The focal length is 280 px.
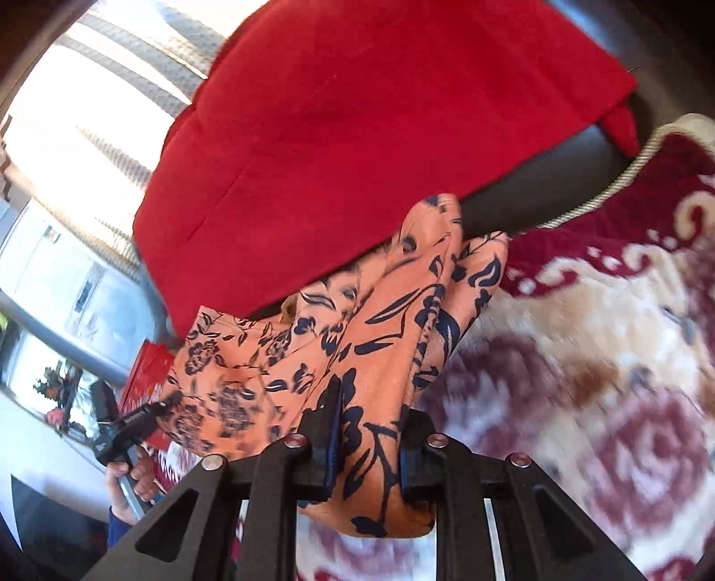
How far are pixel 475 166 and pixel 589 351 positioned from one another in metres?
0.251

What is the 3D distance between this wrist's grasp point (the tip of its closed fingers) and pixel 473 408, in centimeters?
13.4

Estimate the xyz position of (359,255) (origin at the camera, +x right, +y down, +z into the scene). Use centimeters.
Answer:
(-0.5, -9.1, 41.8)

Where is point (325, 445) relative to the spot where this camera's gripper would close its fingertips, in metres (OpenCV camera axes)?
(-0.012, 0.003, -0.053)

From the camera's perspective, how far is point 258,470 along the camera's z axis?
61mm

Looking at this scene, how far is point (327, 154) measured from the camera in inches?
14.34

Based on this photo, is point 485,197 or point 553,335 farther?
point 485,197

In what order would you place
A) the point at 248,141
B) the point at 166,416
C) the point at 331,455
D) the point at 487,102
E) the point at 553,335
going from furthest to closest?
the point at 248,141 → the point at 166,416 → the point at 487,102 → the point at 553,335 → the point at 331,455

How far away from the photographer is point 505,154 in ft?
0.862

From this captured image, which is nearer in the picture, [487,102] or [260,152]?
[487,102]

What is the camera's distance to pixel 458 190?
1.022 ft

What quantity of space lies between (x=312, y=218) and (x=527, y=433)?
414mm

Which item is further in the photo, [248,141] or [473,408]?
[248,141]

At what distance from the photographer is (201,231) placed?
56.3 cm

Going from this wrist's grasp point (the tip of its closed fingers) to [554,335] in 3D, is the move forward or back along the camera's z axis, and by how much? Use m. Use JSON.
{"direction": "forward", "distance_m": 0.068}

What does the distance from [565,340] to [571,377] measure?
0.112 ft

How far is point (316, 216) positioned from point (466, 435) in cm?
37.5

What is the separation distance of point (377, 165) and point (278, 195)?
7.54 inches

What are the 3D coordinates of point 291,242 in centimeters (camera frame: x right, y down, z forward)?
(-12.7, -12.8, 46.7)

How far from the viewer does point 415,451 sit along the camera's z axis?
0.246 feet

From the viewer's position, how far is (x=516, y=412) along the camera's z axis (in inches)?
7.41

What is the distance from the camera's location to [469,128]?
0.873 ft

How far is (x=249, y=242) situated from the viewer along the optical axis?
0.512 metres

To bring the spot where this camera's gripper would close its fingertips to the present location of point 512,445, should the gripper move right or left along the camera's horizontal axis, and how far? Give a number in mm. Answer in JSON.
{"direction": "right", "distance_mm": 118}

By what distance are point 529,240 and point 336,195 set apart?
0.279 metres

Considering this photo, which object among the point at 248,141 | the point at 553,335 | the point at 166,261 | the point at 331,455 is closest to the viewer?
the point at 331,455

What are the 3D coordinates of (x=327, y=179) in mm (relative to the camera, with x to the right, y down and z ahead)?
(-53, -206, 383)
